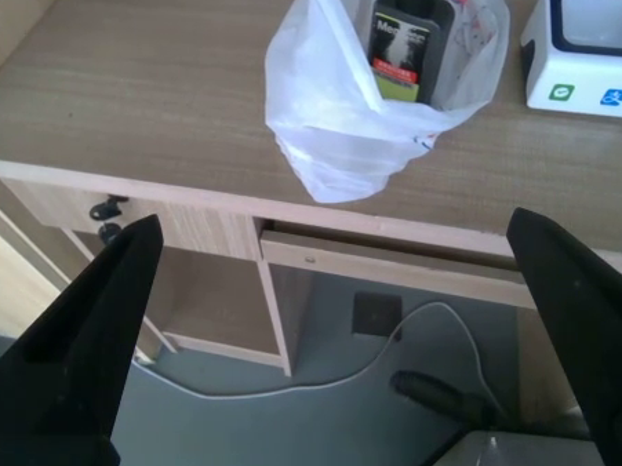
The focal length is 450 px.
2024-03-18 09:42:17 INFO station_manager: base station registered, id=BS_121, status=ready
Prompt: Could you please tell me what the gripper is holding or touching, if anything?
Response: The gripper doesn't appear to be holding or touching anything.

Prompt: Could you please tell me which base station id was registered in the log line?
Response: The registered base station id is BS_121.

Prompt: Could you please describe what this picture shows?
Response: A wooden desk with a white plastic bag and a white device on top is seen from above, with a keyboard tray, an open compartment and a cable on the grey floor below, and dark gripper fingers at the sides.

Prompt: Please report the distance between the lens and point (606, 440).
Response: Approx. 90 millimeters.

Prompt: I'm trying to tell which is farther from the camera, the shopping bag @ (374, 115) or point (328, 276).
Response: Point (328, 276).

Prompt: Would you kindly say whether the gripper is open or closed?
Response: The gripper is open.

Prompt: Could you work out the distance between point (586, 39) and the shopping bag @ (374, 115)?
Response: Approx. 256 millimeters.

